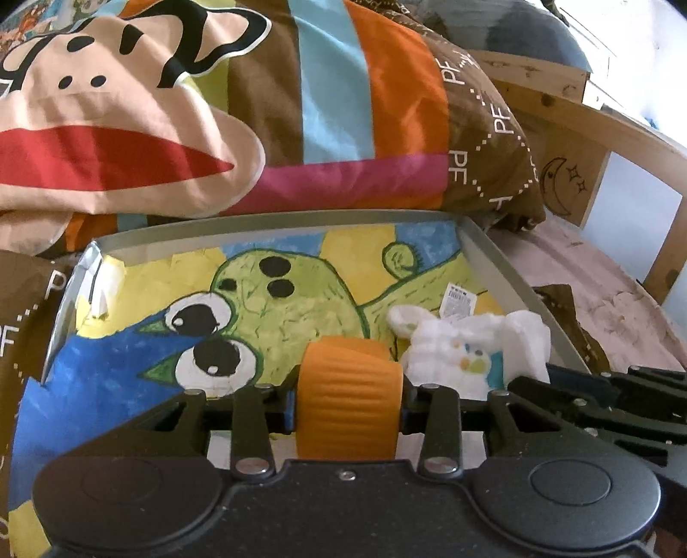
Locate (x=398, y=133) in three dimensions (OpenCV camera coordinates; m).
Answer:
(0.045, -0.142, 0.257)

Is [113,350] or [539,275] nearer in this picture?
[113,350]

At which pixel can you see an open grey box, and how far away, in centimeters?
[275, 219], 26.6 centimeters

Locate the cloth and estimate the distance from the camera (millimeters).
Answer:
[464,356], 168 millimeters

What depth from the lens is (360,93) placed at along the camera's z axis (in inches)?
9.63

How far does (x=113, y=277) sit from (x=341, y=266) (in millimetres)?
199

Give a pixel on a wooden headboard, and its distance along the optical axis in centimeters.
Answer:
[571, 142], 40.2 centimeters

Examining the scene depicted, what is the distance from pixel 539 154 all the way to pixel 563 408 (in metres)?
0.536

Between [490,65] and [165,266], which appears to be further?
[490,65]

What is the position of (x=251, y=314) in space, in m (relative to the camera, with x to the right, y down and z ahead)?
(-0.071, 0.015, 0.227)

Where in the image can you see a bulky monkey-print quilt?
(215, 107)

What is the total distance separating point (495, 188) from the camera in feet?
0.957

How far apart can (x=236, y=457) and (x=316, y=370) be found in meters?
0.050

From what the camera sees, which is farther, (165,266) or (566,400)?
(165,266)

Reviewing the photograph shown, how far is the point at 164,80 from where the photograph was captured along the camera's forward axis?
0.192m

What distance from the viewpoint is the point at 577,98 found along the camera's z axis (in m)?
0.376

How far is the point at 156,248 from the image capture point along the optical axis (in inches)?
9.44

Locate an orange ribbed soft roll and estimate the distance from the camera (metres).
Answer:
(350, 378), 0.105 metres

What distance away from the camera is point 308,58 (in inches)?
9.33

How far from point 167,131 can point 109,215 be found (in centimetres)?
8.7

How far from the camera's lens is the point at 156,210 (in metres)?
0.225

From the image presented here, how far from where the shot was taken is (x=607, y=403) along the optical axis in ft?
0.401
